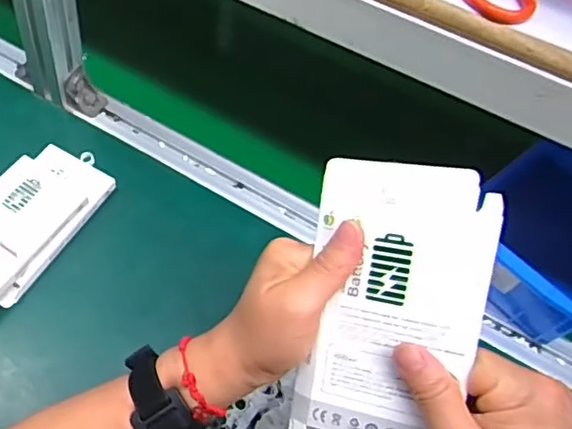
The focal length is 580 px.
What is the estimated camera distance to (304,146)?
0.820m

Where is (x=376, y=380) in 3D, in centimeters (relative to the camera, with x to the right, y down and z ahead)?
(4.8, 9.1, 33.0)

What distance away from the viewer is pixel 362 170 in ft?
1.086

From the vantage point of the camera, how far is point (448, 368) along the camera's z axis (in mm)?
320

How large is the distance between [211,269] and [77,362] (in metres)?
0.139

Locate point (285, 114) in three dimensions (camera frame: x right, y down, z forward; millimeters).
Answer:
(-6, -137, 837)

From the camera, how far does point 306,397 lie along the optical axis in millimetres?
339

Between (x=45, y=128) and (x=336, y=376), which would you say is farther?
(x=45, y=128)

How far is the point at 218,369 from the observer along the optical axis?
338 mm

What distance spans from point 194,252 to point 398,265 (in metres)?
0.232

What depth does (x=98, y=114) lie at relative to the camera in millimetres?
581

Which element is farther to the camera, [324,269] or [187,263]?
[187,263]

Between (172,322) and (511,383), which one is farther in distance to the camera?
(172,322)

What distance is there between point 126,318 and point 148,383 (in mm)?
141

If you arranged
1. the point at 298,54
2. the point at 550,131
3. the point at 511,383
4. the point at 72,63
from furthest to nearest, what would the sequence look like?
the point at 298,54 > the point at 72,63 > the point at 550,131 > the point at 511,383

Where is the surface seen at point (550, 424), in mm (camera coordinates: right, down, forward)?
(119, 98, 296)

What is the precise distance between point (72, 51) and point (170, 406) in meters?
0.371

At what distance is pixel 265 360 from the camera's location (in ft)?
1.074

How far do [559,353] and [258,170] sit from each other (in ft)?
1.012

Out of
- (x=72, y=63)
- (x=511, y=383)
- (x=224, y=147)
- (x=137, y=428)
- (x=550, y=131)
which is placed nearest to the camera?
(x=511, y=383)

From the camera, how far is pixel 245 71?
33.99 inches

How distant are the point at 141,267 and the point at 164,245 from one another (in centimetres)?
3.0

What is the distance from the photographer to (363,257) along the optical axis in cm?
33.1
